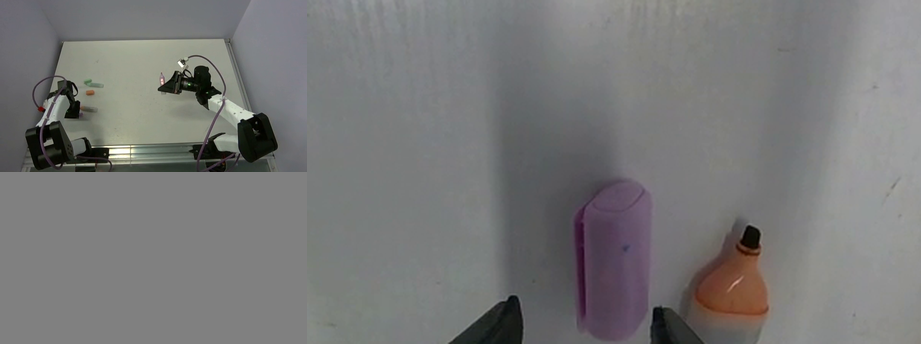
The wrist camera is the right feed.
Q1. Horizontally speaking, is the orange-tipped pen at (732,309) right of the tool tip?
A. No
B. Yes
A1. B. Yes

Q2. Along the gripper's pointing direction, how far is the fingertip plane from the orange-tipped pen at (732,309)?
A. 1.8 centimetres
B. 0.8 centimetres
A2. A. 1.8 centimetres

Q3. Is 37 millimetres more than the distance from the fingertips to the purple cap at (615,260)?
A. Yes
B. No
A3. A. Yes

